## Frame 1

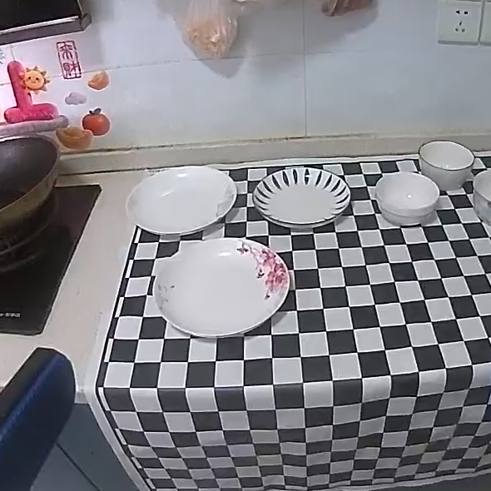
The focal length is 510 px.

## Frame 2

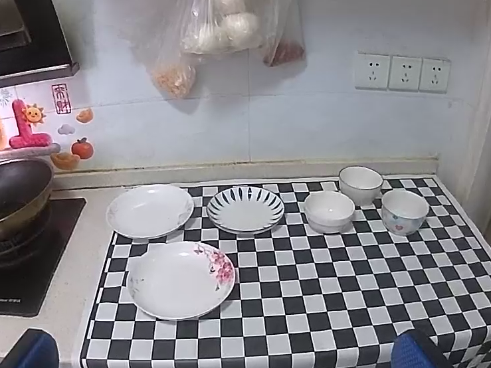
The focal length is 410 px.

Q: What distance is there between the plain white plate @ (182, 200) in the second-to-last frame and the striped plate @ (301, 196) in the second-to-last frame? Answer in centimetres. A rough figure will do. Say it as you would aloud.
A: Twenty-three centimetres
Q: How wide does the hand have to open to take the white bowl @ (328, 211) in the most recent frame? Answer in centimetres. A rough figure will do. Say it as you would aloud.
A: Twelve centimetres
